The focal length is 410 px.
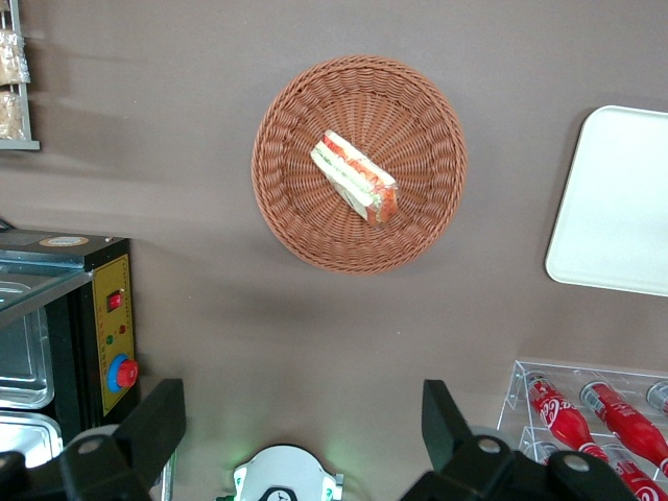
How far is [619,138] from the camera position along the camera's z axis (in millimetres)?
583

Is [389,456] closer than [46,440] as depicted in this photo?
No

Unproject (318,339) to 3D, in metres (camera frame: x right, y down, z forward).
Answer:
(-0.030, 0.141, 0.680)

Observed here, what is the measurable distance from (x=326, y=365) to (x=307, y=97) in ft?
1.405

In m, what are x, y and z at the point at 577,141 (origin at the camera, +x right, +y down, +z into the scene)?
(0.351, -0.167, 0.587)

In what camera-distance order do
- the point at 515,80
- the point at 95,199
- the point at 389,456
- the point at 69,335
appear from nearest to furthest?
the point at 69,335 < the point at 515,80 < the point at 95,199 < the point at 389,456

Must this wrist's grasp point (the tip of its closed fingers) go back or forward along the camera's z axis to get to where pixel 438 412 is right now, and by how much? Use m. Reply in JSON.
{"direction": "back", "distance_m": 0.041}

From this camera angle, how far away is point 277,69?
1.878 ft

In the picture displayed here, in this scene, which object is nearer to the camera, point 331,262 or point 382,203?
point 382,203

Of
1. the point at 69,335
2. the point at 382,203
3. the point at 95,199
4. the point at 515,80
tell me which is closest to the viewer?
the point at 382,203

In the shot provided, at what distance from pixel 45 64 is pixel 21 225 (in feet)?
0.822

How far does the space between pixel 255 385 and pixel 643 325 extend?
2.152ft

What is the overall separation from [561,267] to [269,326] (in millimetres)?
476

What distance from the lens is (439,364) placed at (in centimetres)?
68.7

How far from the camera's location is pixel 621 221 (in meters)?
0.614

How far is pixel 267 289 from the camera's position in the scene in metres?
0.659

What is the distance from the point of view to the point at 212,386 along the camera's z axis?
0.709m

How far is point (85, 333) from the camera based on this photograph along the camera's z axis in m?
0.545

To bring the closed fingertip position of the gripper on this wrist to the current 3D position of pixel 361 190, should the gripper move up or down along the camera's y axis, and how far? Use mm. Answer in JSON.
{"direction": "up", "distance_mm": 132}

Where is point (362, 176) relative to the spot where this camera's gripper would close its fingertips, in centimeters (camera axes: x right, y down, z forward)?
(4.4, -15.0, 33.7)

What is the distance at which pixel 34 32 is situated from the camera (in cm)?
56.7

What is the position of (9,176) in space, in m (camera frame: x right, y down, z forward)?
(-0.504, -0.122, 0.621)

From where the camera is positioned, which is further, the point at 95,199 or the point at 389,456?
the point at 389,456

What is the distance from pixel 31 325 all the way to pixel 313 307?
15.80 inches

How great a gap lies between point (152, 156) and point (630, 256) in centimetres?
75.2

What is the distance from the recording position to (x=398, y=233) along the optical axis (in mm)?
609

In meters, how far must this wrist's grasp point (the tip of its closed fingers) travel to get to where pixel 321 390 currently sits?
0.572
